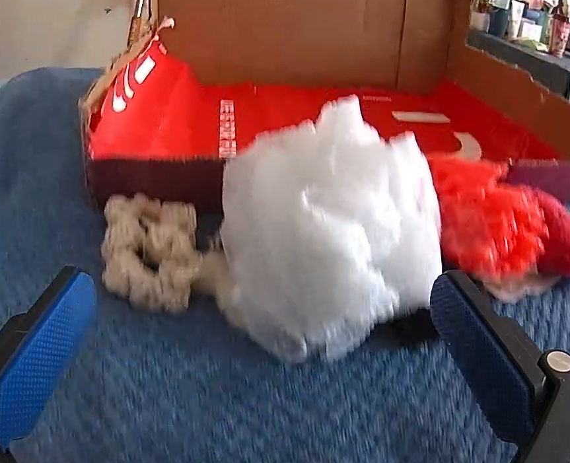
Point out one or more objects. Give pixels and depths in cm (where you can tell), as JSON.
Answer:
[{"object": "blue knit blanket", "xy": [199, 462], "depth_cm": 11.7}, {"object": "beige crocheted scrunchie", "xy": [149, 257], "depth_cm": 17.9}, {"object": "white mesh puff", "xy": [331, 230]}]

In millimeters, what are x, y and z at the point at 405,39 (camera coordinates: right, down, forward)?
(147, -221, 428)

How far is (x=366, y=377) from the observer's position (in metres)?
0.15

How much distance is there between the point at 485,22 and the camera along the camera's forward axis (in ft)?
4.05

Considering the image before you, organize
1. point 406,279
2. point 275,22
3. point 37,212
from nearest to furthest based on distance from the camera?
point 406,279
point 37,212
point 275,22

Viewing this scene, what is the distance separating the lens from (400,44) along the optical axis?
43.0cm

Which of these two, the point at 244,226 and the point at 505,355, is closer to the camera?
the point at 505,355

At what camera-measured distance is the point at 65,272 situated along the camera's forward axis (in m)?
0.10

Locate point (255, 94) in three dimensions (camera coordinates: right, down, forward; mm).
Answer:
(-31, -145, 414)

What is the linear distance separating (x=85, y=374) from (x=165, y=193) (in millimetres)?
113

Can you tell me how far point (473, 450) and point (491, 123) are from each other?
0.34 meters

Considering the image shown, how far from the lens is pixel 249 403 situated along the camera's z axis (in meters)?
0.14

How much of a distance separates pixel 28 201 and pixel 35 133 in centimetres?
11.0

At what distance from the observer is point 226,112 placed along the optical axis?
36.2 centimetres

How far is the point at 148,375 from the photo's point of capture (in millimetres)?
143

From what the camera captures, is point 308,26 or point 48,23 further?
point 48,23

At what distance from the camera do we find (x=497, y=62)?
35.1 centimetres

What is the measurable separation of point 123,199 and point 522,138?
13.29 inches
